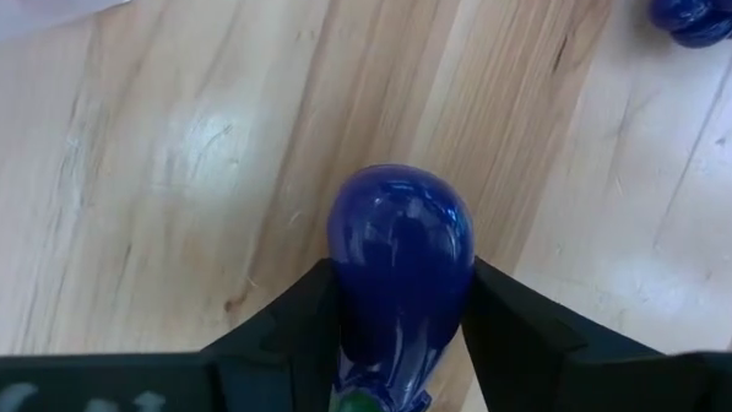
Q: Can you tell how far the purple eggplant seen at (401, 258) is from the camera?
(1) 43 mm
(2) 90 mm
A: 2
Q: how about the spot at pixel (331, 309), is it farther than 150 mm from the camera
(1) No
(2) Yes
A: 1
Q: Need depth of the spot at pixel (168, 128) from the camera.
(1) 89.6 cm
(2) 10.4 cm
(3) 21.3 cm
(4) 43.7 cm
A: 2
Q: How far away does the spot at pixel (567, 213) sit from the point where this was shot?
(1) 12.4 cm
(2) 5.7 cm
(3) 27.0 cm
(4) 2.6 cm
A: 1
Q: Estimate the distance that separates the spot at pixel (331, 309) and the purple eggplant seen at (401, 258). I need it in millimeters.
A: 19 mm.
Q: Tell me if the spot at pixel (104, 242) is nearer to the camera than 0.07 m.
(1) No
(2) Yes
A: 1
